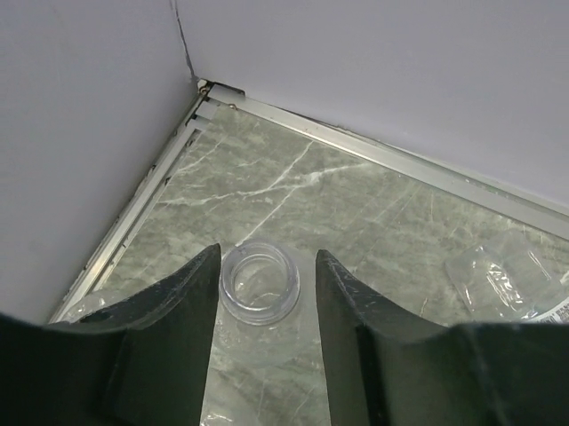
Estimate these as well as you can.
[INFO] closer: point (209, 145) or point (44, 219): point (44, 219)
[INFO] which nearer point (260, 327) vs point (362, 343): point (362, 343)
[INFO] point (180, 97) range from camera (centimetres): 41.0
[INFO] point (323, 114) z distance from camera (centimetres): 40.0
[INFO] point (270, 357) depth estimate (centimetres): 30.1
